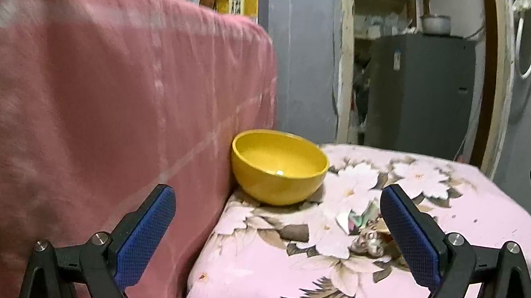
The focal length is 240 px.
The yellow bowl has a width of 12 centimeters.
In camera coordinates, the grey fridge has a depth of 101 centimeters.
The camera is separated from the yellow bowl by 27 centimeters.
